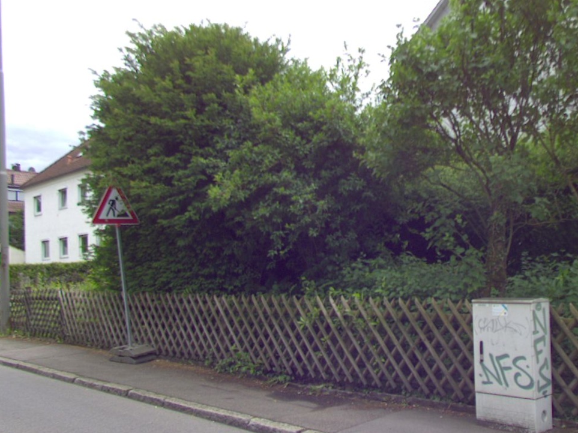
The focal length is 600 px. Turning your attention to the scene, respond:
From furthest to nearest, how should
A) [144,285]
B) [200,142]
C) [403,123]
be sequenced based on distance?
[144,285], [200,142], [403,123]

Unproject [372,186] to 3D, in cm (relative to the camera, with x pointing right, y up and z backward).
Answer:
(120, 42, -854)

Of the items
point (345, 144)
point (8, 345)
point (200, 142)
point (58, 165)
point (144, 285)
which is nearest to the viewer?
point (345, 144)

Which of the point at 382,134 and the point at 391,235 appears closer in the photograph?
the point at 382,134

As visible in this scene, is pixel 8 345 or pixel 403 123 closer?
pixel 403 123

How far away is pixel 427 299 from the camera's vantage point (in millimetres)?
6501

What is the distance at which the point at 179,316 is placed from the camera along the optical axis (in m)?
9.35

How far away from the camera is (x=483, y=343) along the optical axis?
5.14 metres

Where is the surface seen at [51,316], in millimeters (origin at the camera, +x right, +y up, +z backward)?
(-4804, -2009, -12604)

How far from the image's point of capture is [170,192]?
881cm

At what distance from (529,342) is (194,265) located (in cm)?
594

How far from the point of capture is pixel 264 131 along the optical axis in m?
8.04

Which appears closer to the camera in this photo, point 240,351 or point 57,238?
point 240,351

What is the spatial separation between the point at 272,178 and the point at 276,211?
42cm

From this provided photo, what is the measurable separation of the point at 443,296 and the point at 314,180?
7.99 feet

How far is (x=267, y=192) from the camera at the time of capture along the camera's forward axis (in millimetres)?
8227

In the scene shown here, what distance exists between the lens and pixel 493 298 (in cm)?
617

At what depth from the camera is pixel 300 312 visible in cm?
741

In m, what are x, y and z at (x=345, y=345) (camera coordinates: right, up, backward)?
(0.65, -1.44, -6.76)

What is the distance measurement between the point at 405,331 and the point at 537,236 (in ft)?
9.34

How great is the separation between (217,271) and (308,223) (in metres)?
2.21

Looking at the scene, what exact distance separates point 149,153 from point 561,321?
259 inches

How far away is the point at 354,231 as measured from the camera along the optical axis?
7985mm
